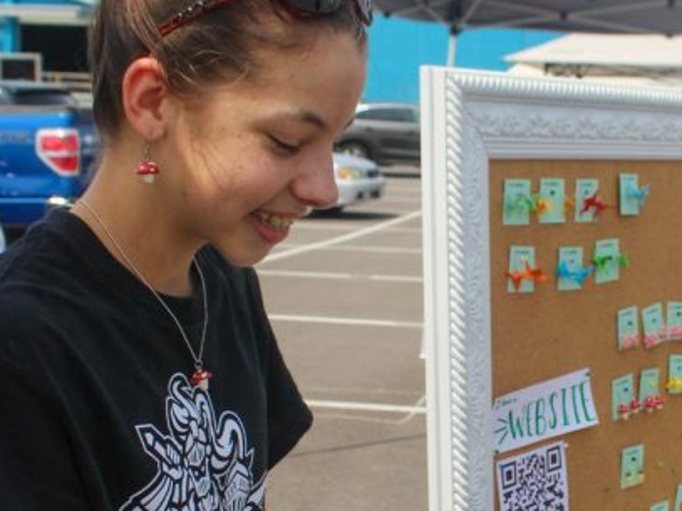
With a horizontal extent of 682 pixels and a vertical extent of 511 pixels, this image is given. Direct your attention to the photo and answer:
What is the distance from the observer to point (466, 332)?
168 cm

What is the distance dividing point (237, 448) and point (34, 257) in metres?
0.35

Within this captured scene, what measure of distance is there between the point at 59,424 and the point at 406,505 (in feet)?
14.4

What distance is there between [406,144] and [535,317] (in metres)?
21.8

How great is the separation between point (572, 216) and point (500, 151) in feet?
0.73

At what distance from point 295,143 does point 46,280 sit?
306 millimetres

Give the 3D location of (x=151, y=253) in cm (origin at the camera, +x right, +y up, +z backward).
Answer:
(-22, 0, -142)

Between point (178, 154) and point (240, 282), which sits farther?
point (240, 282)

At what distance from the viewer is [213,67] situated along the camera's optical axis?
1.32m

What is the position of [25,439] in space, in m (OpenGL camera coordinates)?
(-0.31, -0.18, -1.18)

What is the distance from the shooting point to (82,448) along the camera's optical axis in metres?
1.22

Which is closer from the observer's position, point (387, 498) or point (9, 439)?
point (9, 439)

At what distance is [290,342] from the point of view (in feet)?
29.2

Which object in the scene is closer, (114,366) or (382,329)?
(114,366)

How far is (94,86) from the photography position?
4.74ft

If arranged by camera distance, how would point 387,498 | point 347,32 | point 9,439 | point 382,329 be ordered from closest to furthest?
point 9,439
point 347,32
point 387,498
point 382,329

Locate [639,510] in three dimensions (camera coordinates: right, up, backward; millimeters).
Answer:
(526, -448, -2072)

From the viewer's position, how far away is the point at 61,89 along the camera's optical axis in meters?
15.7

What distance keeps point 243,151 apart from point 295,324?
8.34 meters

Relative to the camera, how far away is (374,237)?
15586mm

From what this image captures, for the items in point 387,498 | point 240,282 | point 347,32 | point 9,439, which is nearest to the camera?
point 9,439

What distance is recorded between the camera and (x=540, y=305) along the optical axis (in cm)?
186

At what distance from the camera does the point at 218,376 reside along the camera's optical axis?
4.87ft
